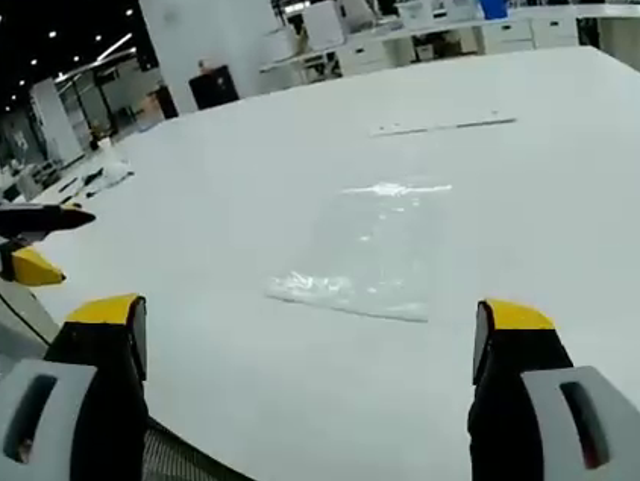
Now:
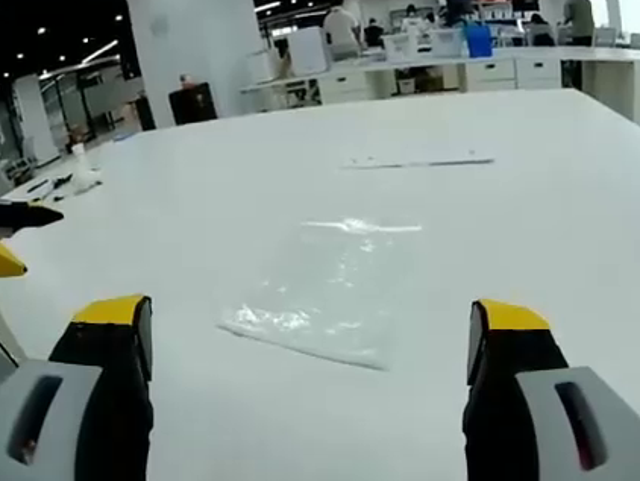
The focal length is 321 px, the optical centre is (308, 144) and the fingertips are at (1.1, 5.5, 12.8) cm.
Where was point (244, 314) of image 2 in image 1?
[291, 281]
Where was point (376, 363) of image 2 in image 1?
[418, 316]
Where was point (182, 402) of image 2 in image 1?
[226, 371]
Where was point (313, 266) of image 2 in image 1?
[350, 231]
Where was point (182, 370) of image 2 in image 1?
[227, 340]
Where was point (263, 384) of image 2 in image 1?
[312, 346]
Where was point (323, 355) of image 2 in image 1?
[366, 313]
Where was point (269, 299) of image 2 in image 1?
[311, 265]
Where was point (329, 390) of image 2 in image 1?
[375, 346]
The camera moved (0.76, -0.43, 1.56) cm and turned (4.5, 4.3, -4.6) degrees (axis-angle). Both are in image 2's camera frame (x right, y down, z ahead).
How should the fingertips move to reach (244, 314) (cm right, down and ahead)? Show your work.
In image 1: (291, 281)
Lens distortion: too large to triangulate
Estimated depth ≈ 29.1 cm
Right of the camera ≈ -6.5 cm
Down from the camera ≈ 17.4 cm
From the fingertips = (right, down, depth) - fingertips = (-6.5, 17.4, 29.1) - (1.1, 5.5, 12.8) = (-7.6, 11.9, 16.3) cm
Would closing now pinch that exact spot? no
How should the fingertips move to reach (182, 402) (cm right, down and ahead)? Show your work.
In image 1: (226, 371)
Lens distortion: too large to triangulate
Estimated depth ≈ 18.6 cm
Right of the camera ≈ -10.4 cm
Down from the camera ≈ 21.4 cm
From the fingertips = (right, down, depth) - fingertips = (-10.4, 21.4, 18.6) - (1.1, 5.5, 12.8) = (-11.5, 15.9, 5.8) cm
Would closing now pinch that exact spot? no
